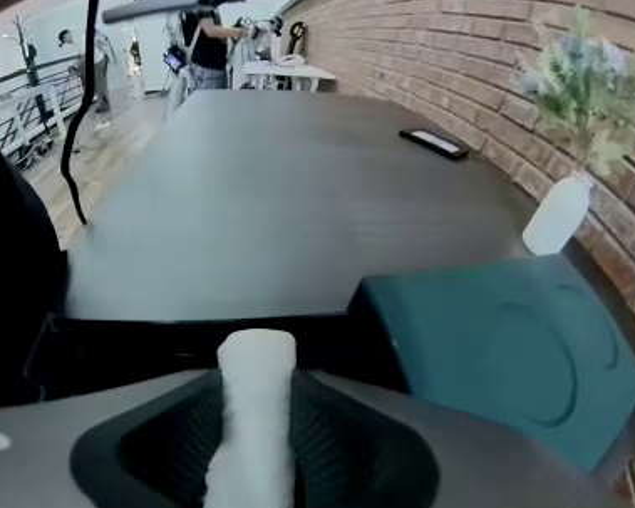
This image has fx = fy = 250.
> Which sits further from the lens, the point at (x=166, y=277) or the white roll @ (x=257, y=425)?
The point at (x=166, y=277).
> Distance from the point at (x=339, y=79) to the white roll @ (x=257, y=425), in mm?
1836 mm.
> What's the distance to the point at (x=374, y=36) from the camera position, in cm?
100.2 cm.
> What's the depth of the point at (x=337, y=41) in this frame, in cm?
141.2 cm.
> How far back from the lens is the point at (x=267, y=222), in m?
0.281 m.
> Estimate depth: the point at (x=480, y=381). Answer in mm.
111 mm.
